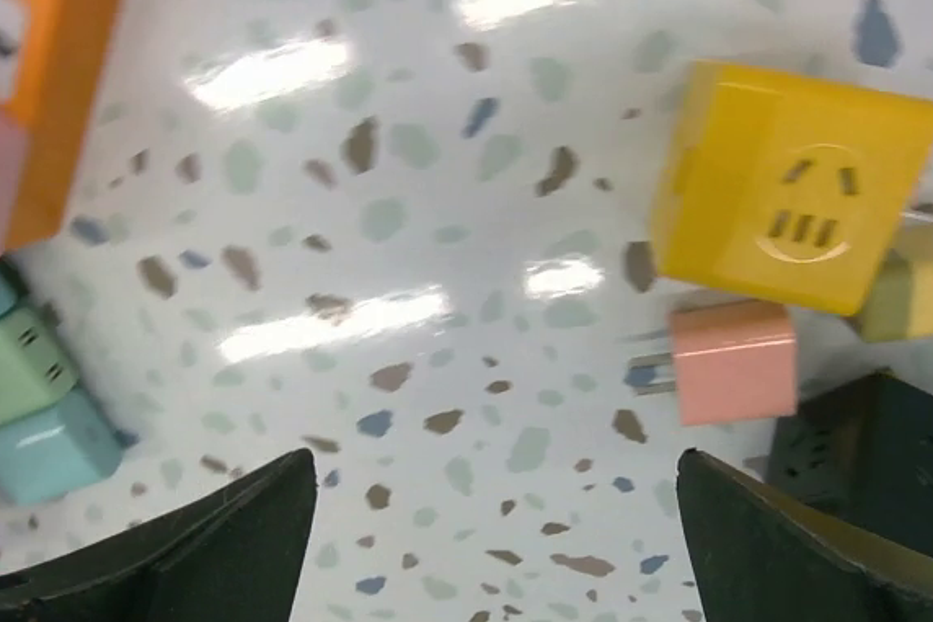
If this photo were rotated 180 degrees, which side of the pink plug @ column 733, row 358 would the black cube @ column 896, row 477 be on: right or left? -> left
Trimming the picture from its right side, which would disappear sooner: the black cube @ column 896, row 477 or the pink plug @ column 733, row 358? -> the black cube
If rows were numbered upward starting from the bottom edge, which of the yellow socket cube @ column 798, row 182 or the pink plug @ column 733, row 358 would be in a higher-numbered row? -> the yellow socket cube
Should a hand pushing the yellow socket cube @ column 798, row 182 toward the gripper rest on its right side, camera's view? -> yes
